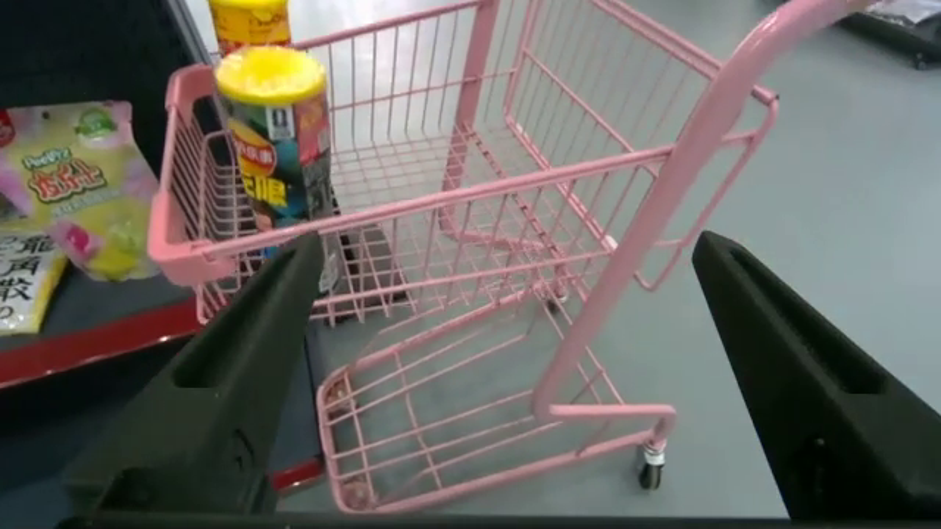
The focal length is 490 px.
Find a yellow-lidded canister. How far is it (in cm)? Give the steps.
Location: (246, 28)
Edges: (215, 28), (287, 21)
Size in pixels = sqrt((287 - 215)^2 + (28 - 21)^2) = 72 px
Physical size: about 6.0 cm
Depth = focal length * physical size / size in pixels = 490 * 6.0 / 72 = 40.8 cm
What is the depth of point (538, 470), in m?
0.899
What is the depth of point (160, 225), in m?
0.334
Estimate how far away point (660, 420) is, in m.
0.924
